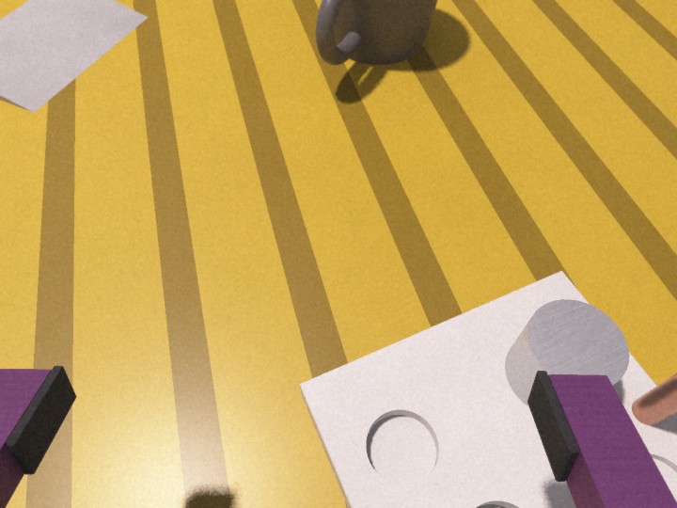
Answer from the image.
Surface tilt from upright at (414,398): 90 deg
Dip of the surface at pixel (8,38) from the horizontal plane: 11 deg
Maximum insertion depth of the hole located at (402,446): 6 millimeters
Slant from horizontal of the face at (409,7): 87 deg
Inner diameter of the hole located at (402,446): 24 millimeters
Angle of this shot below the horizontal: 56 deg
